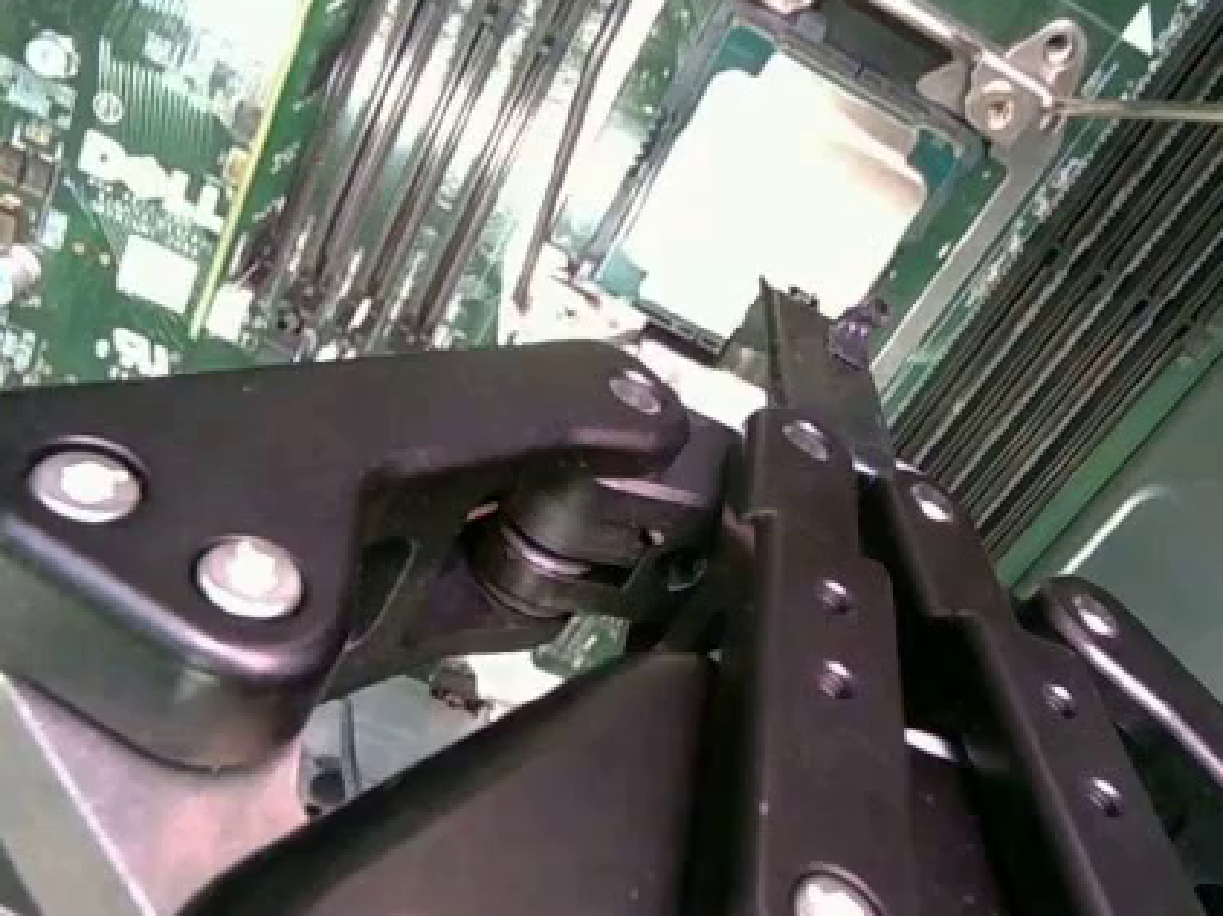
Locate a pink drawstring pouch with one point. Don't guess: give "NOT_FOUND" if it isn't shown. NOT_FOUND
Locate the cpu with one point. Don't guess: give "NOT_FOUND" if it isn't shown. x=781, y=186
